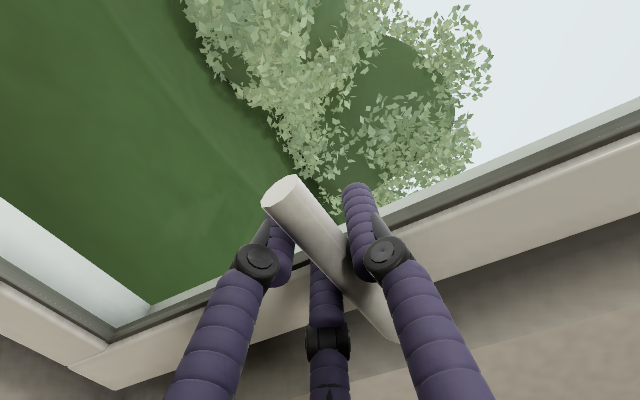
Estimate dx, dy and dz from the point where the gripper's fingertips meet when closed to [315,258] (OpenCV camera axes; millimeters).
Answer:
(-3, 8, -25)

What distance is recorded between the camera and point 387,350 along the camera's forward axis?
0.193 m

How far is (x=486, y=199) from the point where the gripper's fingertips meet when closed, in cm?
8.8

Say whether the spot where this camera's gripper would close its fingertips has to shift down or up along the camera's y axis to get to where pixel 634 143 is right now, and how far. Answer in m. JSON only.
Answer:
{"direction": "up", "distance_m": 0.038}

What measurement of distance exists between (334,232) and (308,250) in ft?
0.036

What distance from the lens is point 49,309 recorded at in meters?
0.200

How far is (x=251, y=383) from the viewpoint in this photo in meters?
0.226

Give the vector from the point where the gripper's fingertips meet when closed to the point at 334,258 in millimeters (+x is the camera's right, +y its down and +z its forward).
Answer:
(4, 8, -26)

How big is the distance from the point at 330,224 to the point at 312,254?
13 millimetres

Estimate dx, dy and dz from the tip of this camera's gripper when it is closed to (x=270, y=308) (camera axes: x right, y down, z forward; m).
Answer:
(-0.034, 0.060, 0.064)

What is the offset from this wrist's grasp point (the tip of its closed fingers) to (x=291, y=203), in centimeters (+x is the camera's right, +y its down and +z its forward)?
(-1.0, -1.2, -3.9)

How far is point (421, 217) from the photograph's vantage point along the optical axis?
15.9 cm

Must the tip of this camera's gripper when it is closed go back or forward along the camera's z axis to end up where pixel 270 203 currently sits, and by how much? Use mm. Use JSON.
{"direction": "back", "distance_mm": 37}

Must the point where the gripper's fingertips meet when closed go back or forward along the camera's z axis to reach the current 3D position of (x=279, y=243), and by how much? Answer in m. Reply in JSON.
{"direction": "back", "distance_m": 0.031}

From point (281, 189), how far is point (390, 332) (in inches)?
3.27

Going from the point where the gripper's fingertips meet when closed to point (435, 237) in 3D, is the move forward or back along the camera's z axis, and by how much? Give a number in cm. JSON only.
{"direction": "forward", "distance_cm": 3.1}

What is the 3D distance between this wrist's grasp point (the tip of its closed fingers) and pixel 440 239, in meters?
0.074

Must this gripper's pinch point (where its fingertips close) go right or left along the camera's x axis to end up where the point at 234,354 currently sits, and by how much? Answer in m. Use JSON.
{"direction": "left", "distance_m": 0.020}

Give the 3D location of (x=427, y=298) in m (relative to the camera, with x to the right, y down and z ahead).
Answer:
(0.026, 0.024, 0.070)

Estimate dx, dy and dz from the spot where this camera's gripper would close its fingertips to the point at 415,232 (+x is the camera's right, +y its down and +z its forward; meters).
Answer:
(0.051, 0.005, 0.029)
